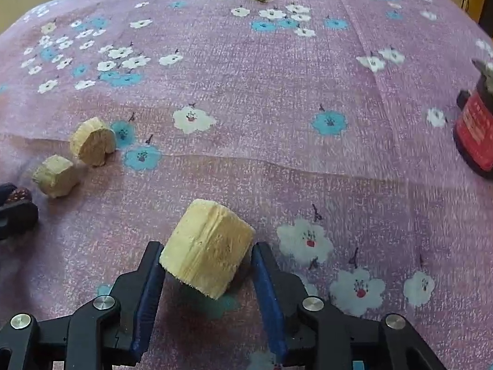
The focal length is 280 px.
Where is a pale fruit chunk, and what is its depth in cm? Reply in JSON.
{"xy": [208, 244], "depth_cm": 9.9}
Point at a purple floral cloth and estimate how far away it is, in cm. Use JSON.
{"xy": [305, 110], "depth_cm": 17.3}
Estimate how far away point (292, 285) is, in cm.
8.3
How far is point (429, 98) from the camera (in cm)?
16.4
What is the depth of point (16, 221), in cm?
13.7
